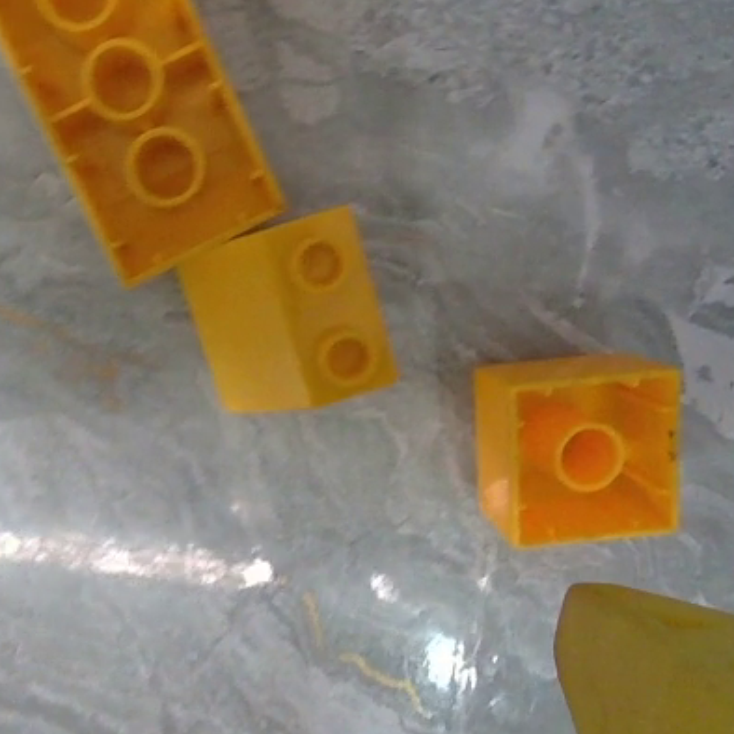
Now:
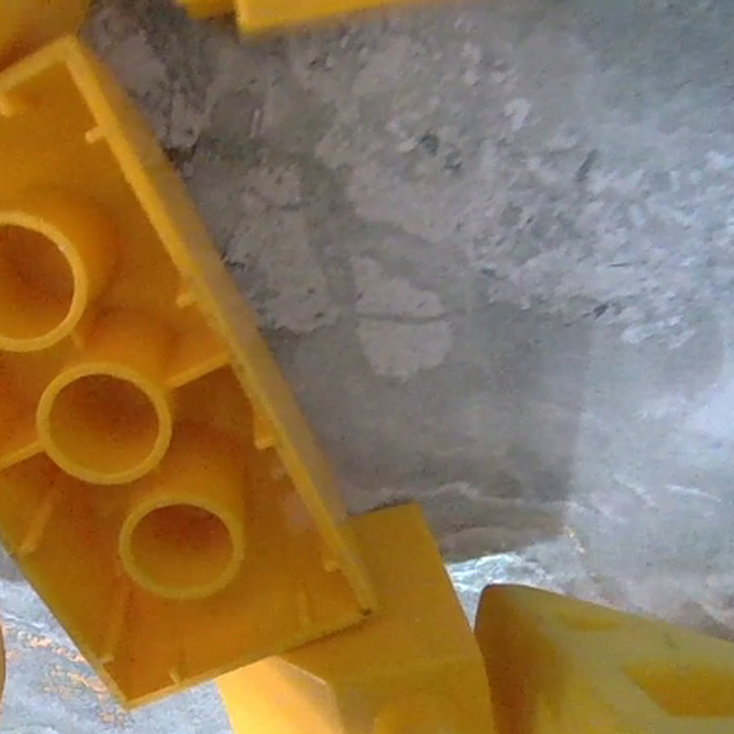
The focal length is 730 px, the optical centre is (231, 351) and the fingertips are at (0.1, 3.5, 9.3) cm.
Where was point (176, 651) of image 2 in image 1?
[160, 244]
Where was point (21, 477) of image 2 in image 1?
[69, 129]
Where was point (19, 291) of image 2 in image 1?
out of view
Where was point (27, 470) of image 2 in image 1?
[72, 123]
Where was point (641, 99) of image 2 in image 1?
out of view
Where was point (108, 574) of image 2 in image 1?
[119, 195]
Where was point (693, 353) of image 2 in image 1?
[495, 110]
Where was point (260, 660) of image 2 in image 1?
[213, 249]
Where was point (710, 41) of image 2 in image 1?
out of view
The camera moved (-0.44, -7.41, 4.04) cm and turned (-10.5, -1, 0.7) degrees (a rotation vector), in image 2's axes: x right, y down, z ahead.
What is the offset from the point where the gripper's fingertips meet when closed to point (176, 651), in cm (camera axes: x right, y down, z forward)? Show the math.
In image 1: (160, 244)
Lens distortion: small
With the camera's turn undone = (160, 244) rotated by (10.5, 1, -0.7) degrees = (168, 103)
Disparity in y = 103 − 651 = -548 px
Pixels from centre = 103 − 351 = -248 px
Depth = (focal length × move down − pixels from centre × move ahead) ÷ disparity = (730 × (-7.41) − (-248) × 4.04) ÷ (-548) = (-5409.3 − (-1001.92)) ÷ (-548) = -4407.38 ÷ (-548) = 8.0 cm
Right of the camera = (x − centre x) × depth ÷ focal length = (176 − 231) × 8.0 ÷ 730 = -0.6 cm
Down from the camera = (y − centre y) × depth ÷ focal length = (651 − 351) × 8.0 ÷ 730 = 3.3 cm
From the fingertips = (right, down, depth) − fingertips = (-0.6, 3.3, 8.0) − (0.1, 3.5, 9.3) = (-0.7, -0.2, -1.3) cm
Between the fingers? yes
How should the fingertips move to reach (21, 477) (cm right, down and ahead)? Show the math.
In image 1: (69, 129)
Lens distortion: small
With the camera's turn undone = (69, 129) rotated by (10.5, 1, -0.7) degrees = (67, -24)
Disparity in y = -24 − 477 = -501 px
Pixels from centre = -24 − 351 = -375 px
Depth = (focal length × move down − pixels from centre × move ahead) ÷ disparity = (730 × (-7.41) − (-375) × 4.04) ÷ (-501) = (-5409.3 − (-1515)) ÷ (-501) = -3894.3 ÷ (-501) = 7.8 cm
Right of the camera = (x − centre x) × depth ÷ focal length = (21 − 231) × 7.8 ÷ 730 = -2.2 cm
Down from the camera = (y − centre y) × depth ÷ focal length = (477 − 351) × 7.8 ÷ 730 = 1.3 cm
From the fingertips = (right, down, depth) − fingertips = (-2.2, 1.3, 7.8) − (0.1, 3.5, 9.3) = (-2.3, -2.2, -1.5) cm
Between the fingers? no
